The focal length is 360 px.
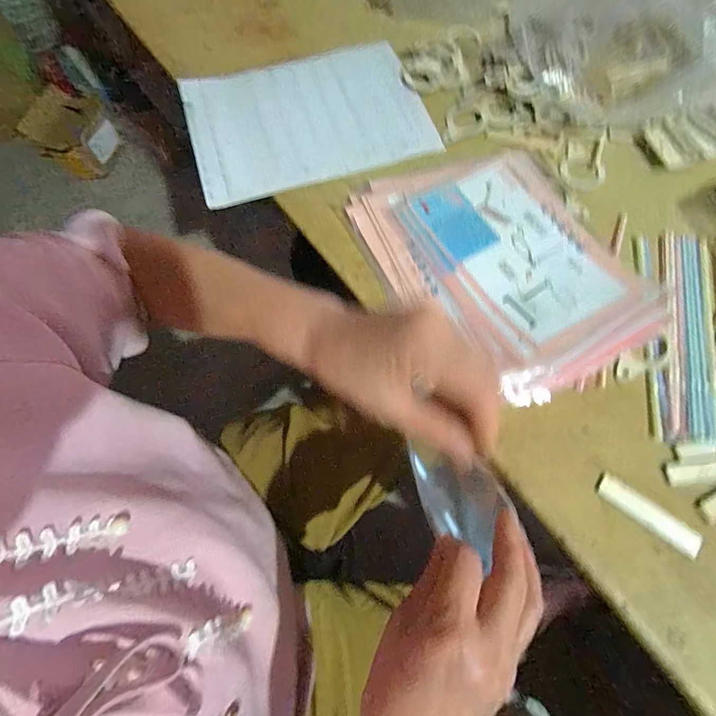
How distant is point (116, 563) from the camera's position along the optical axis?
8.35 inches

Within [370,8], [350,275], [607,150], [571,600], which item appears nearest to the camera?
[350,275]

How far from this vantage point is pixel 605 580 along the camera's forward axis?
0.277 m

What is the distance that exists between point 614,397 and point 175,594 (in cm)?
37.6

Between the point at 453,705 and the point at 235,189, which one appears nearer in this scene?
the point at 453,705

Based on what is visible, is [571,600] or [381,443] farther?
[571,600]

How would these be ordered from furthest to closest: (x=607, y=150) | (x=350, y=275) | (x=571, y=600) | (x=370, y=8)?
1. (x=571, y=600)
2. (x=370, y=8)
3. (x=607, y=150)
4. (x=350, y=275)

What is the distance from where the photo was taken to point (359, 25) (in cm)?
51.5

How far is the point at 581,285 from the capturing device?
34.9cm

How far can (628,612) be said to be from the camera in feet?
0.883

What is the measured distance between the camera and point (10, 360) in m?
0.203

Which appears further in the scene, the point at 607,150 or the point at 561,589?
the point at 561,589

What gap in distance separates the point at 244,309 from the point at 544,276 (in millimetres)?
287

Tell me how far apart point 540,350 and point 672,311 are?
0.134 meters

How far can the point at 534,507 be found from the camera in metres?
0.300

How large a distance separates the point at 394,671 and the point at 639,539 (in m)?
0.223

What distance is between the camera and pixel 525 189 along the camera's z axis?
0.396 metres

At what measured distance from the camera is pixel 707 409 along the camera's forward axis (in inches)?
12.27

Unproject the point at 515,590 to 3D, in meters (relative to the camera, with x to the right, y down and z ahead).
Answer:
(0.090, 0.133, 0.205)

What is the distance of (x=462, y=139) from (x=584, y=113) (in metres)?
0.144

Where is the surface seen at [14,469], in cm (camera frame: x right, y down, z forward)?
(-18.0, 5.8, 18.9)

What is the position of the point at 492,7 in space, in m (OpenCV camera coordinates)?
(0.186, -0.486, 0.500)

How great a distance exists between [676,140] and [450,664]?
555mm
